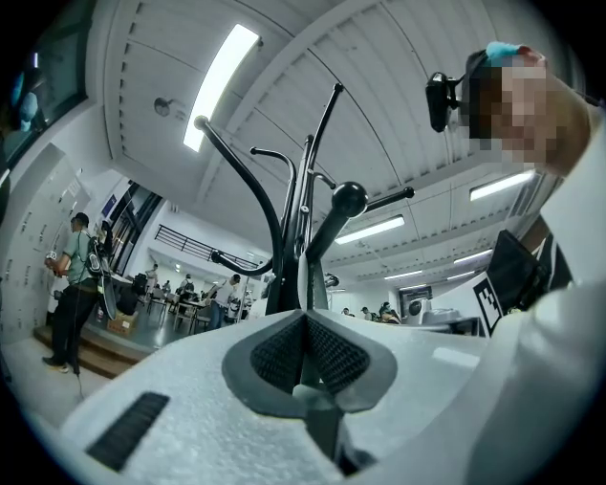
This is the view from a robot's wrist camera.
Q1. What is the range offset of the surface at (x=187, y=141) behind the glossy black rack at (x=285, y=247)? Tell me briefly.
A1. Close to 2.8 feet.

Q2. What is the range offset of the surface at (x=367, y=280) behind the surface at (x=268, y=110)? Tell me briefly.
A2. Close to 11.5 feet.

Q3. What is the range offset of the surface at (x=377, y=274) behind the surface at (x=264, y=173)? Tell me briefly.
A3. Close to 8.8 feet.

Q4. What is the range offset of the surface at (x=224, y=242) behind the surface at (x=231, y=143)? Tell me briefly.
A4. Close to 10.0 feet.

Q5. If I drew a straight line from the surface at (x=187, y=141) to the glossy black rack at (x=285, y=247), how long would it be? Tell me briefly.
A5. Close to 5.7 feet.

